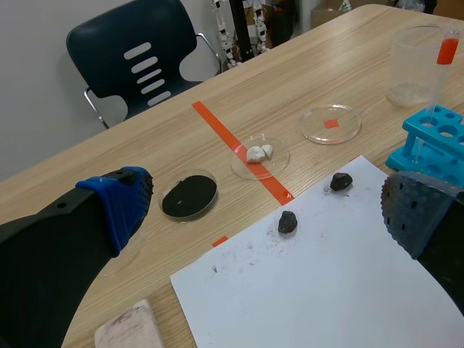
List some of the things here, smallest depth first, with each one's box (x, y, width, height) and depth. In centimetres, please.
1. test tube: [415, 28, 45, 135], 26.7 cm
2. orange tape strip: [437, 38, 22, 27], 26.7 cm
3. white paper sheet: [171, 157, 293, 191], 30.6 cm
4. black rock: [278, 211, 19, 23], 33.7 cm
5. blue test tube rack: [386, 106, 78, 81], 35.0 cm
6. black rock: [330, 173, 23, 18], 36.0 cm
7. orange tape strip: [192, 102, 102, 103], 38.6 cm
8. clear plastic beaker: [386, 24, 61, 82], 39.8 cm
9. petri dish with black powder: [158, 170, 60, 52], 42.1 cm
10. clear petri dish: [231, 133, 59, 47], 43.2 cm
11. white rock: [246, 146, 20, 16], 43.4 cm
12. white rock: [262, 144, 11, 16], 43.4 cm
13. clear petri dish: [301, 104, 61, 40], 45.9 cm
14. orange tape strip: [325, 119, 14, 9], 46.1 cm
15. dark blue chair: [67, 0, 155, 128], 109.6 cm

